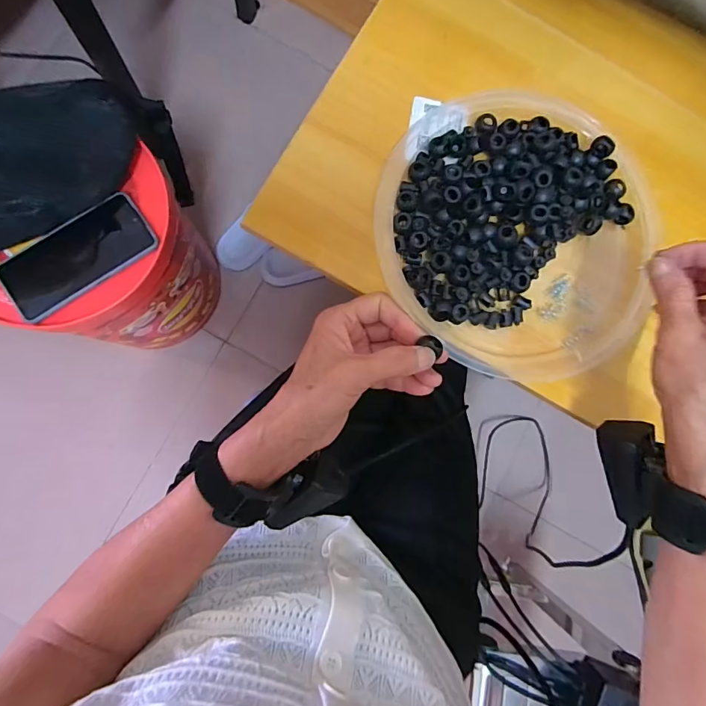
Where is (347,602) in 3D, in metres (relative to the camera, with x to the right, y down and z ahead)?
(-0.005, 0.174, 0.312)

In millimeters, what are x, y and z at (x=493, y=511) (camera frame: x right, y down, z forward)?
(271, 305, 867)

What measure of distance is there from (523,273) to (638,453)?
15.1cm

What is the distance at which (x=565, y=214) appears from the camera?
359 mm

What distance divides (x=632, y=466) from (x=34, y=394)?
1.868m

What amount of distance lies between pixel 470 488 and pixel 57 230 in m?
0.551

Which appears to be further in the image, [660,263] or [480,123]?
[480,123]

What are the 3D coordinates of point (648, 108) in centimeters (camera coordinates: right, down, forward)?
(27.0, -22.5, 39.6)

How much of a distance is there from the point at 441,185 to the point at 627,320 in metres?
0.185

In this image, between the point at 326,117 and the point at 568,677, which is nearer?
the point at 326,117

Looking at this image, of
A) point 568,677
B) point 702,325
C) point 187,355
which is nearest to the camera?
point 702,325

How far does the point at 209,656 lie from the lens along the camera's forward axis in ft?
0.815

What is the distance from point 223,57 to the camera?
2.868ft

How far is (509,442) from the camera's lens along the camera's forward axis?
34.52 inches

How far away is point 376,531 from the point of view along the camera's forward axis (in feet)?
1.464

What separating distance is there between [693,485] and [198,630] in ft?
1.039

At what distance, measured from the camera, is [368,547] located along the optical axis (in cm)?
38.7

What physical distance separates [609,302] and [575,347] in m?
0.047

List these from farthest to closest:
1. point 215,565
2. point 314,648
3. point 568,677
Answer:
point 568,677 > point 215,565 > point 314,648

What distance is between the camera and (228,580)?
0.328 metres

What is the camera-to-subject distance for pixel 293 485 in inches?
12.12

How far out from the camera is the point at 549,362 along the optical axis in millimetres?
360

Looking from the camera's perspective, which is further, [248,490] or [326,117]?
[326,117]
